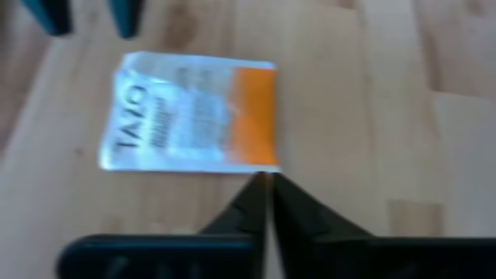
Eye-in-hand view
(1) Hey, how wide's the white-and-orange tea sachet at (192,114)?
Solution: 3.2 inches.
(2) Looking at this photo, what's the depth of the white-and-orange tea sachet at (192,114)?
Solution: 5.0 inches.
